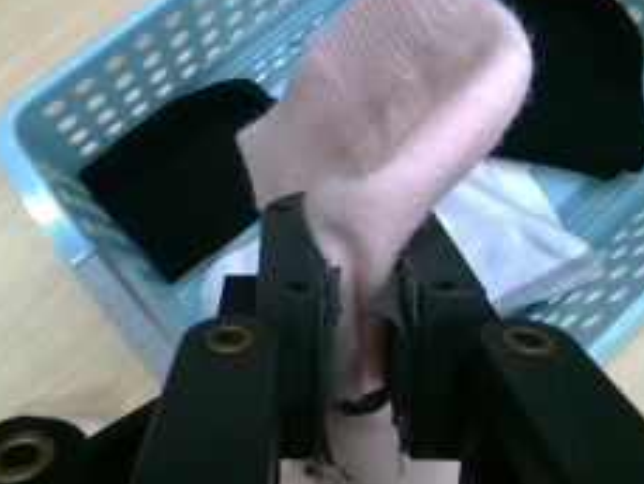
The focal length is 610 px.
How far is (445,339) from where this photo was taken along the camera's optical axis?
0.08 m

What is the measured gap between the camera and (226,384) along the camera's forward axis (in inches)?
2.55

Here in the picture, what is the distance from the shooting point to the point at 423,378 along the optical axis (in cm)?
8.2

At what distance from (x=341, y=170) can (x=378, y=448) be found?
0.149 ft

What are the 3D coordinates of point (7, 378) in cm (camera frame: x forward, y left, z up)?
(28.3, 14.9, -6.5)

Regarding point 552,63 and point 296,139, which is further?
point 552,63

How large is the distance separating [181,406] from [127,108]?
0.24 metres

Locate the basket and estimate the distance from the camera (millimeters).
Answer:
(60, 144), 256 millimeters

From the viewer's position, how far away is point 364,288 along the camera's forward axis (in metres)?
0.10

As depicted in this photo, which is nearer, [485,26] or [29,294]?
[485,26]

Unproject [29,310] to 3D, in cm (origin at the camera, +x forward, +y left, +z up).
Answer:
(28.9, 14.1, -3.3)

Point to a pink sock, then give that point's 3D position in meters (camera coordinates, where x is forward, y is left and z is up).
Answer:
[397,113], at (0.094, -0.012, 0.020)

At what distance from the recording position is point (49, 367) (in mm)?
286

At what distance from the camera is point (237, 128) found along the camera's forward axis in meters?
0.30

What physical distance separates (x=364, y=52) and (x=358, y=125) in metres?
0.01

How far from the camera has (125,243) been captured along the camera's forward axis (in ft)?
0.88

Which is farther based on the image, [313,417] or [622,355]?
[622,355]

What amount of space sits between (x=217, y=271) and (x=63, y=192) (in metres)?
0.08

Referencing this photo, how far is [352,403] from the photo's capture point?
0.315 ft
